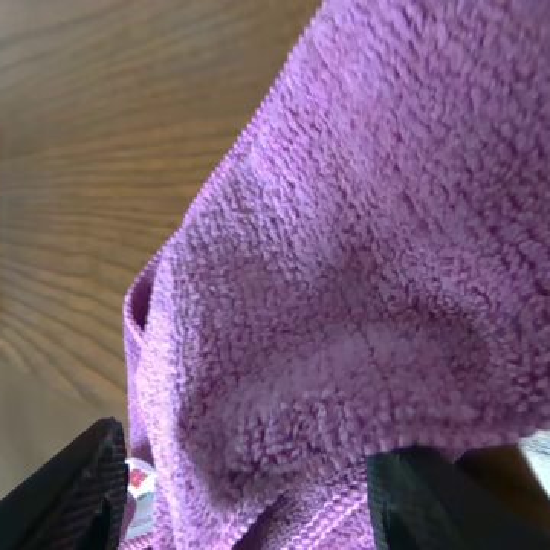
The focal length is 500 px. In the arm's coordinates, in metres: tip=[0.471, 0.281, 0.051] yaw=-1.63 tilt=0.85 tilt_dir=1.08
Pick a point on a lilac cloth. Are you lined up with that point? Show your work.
Lilac cloth: pixel (466, 193)
Spot straight below the gripper: (394, 384)
Error right in the picture ≈ 0.026 m
Error up in the picture ≈ 0.050 m
Picture right, in the arm's axes = (cos(yaw), sin(yaw)) = (cos(-1.63), sin(-1.63)) = (-0.059, -0.998)
Picture up, in the arm's axes = (-sin(yaw), cos(yaw)) = (0.998, -0.059)
Move = error right × picture right + error up × picture up = 0.026 × (-0.059, -0.998) + 0.050 × (0.998, -0.059) = (0.048, -0.029) m
Goal = tip + move = (0.471, 0.281) + (0.048, -0.029) = (0.519, 0.252) m
Distance to move = √(0.048² + (-0.029)²) = 0.056 m
Lined up (within 0.02 m)? 0.056 ≥ 0.02, so no
